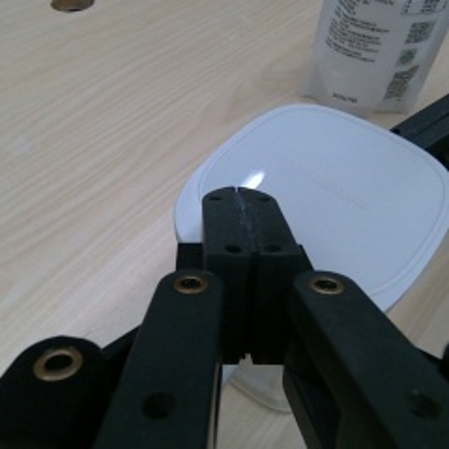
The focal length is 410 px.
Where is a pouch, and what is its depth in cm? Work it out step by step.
Pixel: (375, 47)
Endpoints: (313, 57), (434, 57)
Apparent size = 434 - 313 = 121 px
Actual size ≈ 9.0 cm
Depth = focal length * actual size / apparent size = 410 * 9.0 / 121 = 30.5 cm
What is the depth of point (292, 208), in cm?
11.8
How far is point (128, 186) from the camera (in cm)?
28.8
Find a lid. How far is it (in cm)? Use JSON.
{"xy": [347, 188], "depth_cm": 12.1}
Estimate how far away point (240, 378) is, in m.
0.204
